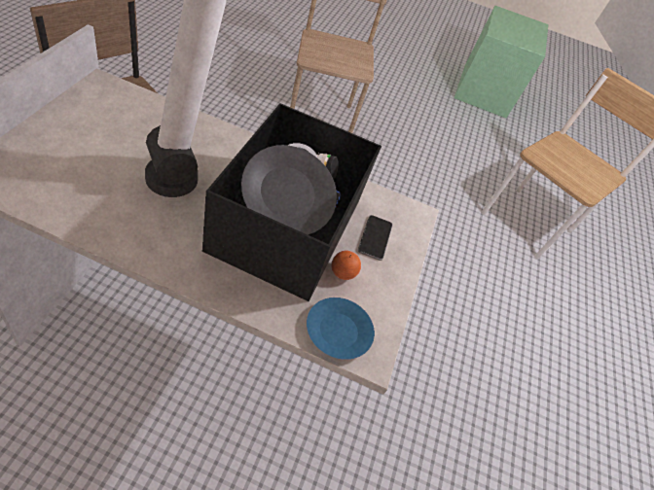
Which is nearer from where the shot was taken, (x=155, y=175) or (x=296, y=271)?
(x=296, y=271)

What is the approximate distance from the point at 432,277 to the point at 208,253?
1.574 m

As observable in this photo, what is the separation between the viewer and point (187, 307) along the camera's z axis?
209.9cm

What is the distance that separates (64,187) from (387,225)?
89.2cm

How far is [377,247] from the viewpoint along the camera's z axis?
1.365 meters

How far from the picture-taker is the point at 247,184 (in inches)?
44.74

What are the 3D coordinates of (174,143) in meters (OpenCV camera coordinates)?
(-0.384, -0.257, 1.209)

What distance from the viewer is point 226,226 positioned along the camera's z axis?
1.120 meters

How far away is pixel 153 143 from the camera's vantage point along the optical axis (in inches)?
49.17

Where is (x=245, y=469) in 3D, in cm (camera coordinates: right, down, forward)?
(-29.4, 81.2, 175.5)

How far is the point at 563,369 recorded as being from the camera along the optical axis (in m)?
2.377

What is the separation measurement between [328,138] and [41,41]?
1355mm

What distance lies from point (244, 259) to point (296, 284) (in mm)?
140

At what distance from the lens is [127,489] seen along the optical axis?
63.73 inches

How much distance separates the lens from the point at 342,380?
2.065m

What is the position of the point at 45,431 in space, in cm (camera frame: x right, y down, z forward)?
(-99.5, 65.9, 166.2)

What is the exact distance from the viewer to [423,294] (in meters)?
2.464

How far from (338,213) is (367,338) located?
40.8 centimetres

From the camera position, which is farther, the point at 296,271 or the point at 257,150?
the point at 257,150

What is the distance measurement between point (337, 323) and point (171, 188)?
22.35 inches
